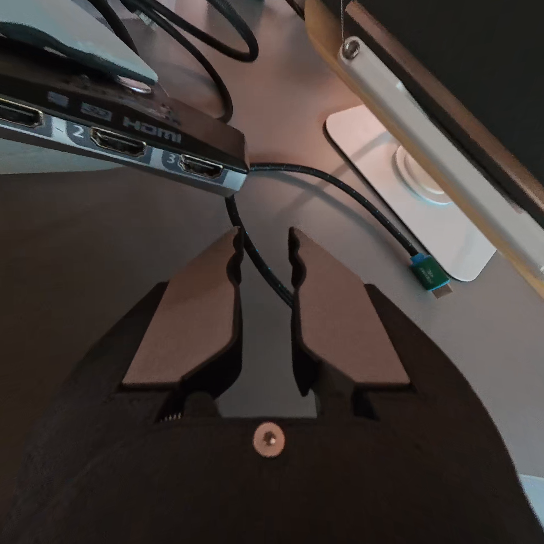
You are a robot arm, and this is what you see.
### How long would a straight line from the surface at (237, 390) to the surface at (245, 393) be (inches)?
0.2 inches.

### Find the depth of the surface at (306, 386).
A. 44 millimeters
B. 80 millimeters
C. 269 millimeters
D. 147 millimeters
B. 80 millimeters

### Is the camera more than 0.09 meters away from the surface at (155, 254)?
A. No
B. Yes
B. Yes

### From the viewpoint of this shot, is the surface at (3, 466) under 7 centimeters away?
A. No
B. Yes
A. No

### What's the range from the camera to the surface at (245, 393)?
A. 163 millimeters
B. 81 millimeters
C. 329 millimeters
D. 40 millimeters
A. 163 millimeters

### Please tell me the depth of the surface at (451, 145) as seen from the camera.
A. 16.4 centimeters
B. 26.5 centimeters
A. 16.4 centimeters

